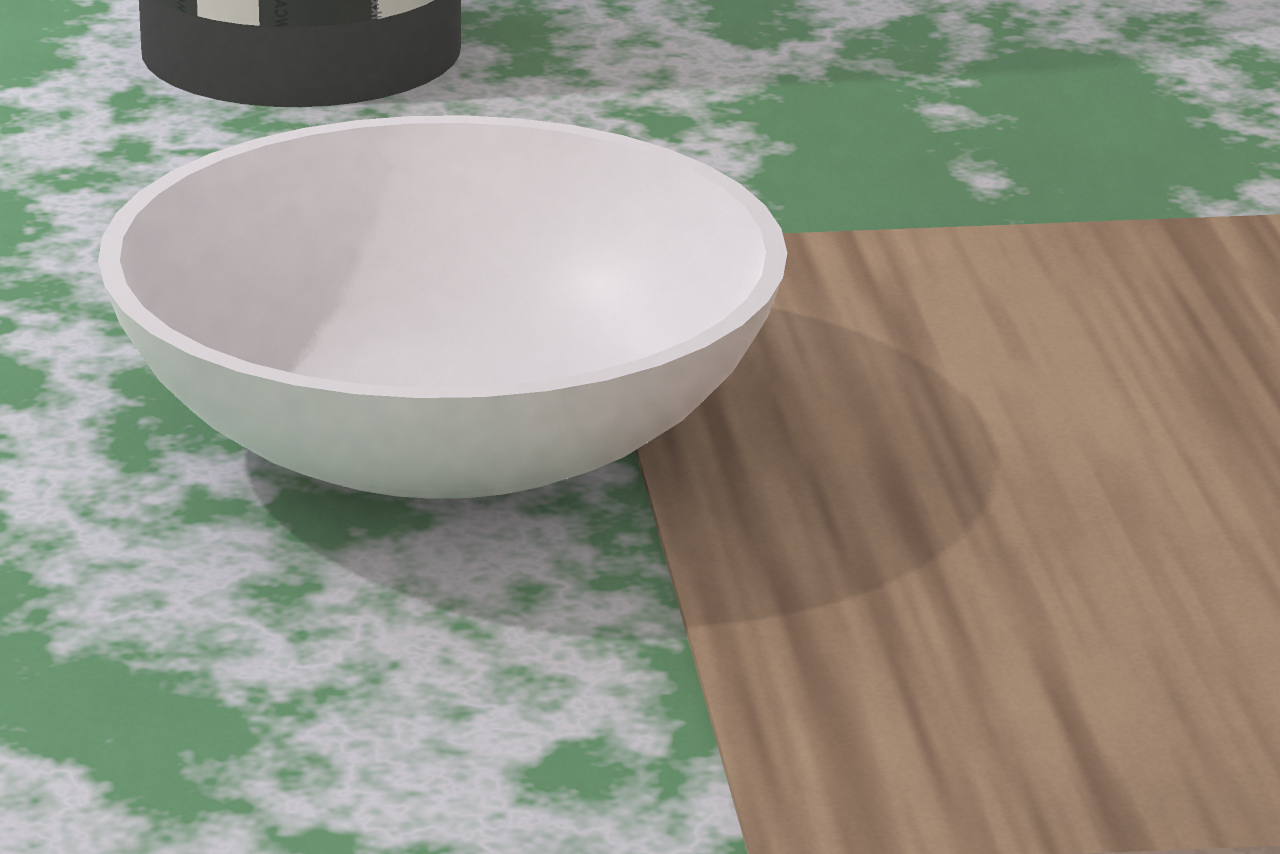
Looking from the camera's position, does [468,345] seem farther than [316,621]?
Yes

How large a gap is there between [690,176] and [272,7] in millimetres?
121

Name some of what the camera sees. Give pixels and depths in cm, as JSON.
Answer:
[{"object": "bowl", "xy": [443, 297], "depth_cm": 54.6}]

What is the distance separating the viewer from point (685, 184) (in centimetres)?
53.6

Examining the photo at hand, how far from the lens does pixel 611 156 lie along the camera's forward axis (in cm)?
54.5

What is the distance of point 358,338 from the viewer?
0.54m

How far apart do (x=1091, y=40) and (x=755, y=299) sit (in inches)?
7.70

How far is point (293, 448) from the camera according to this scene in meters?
0.48

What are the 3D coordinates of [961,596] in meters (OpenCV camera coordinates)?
(0.043, 0.023, 0.481)

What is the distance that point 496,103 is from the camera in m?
0.64

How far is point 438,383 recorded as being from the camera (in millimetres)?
526

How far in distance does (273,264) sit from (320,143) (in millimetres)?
20

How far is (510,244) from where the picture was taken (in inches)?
21.62

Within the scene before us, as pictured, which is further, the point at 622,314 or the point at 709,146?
the point at 709,146

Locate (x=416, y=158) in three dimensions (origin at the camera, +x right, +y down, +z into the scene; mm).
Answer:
(-34, -41, 550)

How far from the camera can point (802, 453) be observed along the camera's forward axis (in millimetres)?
517

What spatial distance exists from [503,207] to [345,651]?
105 millimetres

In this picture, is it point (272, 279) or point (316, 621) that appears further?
point (272, 279)
